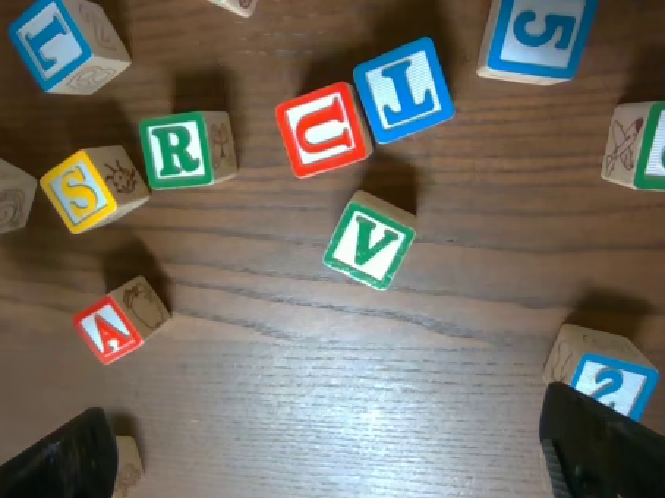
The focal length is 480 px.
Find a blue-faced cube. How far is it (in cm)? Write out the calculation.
Pixel: (536, 35)
Opposite edges: (484, 42), (586, 42)
Size in the image = 586 - 484 = 102 px
True size: about 3.3 cm
Distance from the camera = focal length * true size / size in the image = 480 * 3.3 / 102 = 15.5 cm
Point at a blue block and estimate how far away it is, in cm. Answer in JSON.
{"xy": [54, 50], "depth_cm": 19.7}
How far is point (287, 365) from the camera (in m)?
0.252
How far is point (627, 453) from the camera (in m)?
0.068
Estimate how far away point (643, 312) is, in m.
0.208
